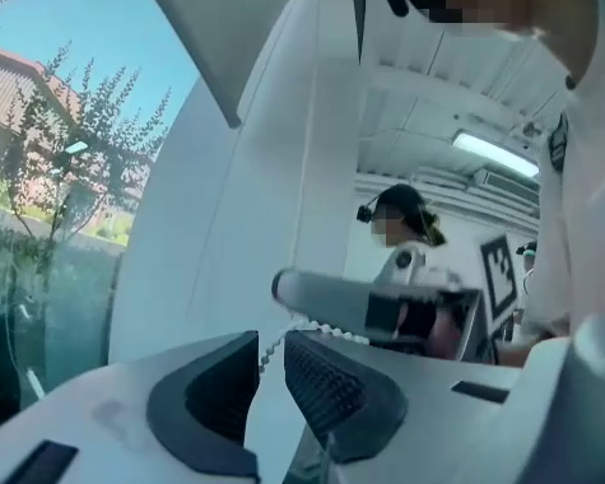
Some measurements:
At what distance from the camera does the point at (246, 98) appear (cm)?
About 29.0 cm
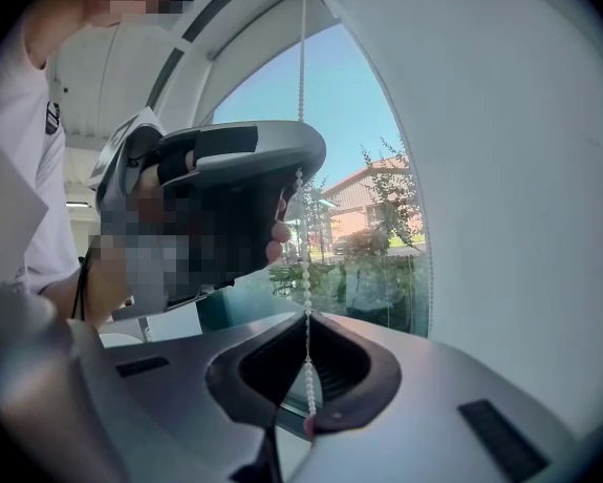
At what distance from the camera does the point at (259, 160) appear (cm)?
About 9.1 cm
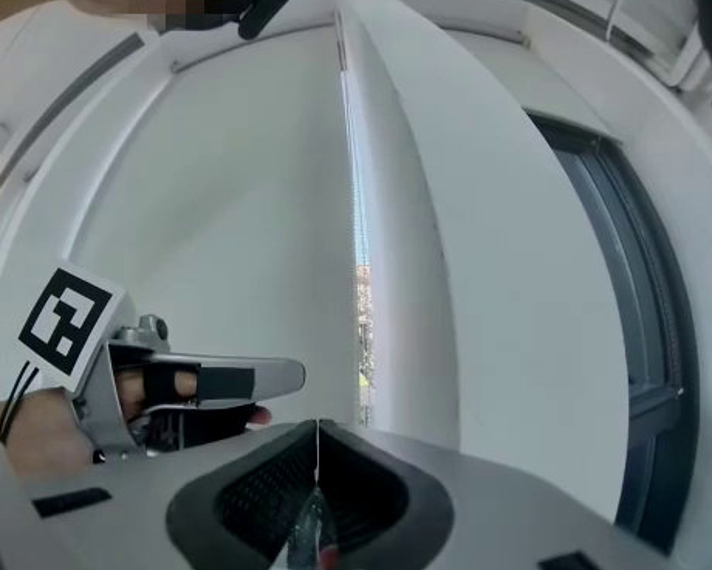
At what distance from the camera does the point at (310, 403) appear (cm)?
About 24.6 cm
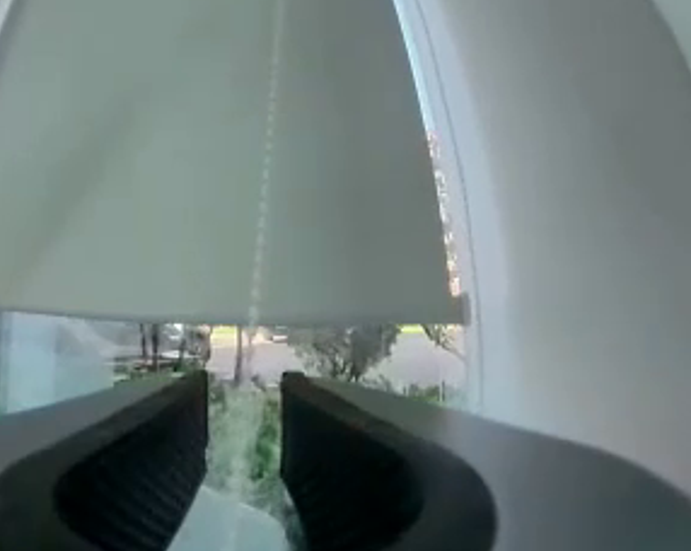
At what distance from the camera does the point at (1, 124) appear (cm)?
About 34.3 cm
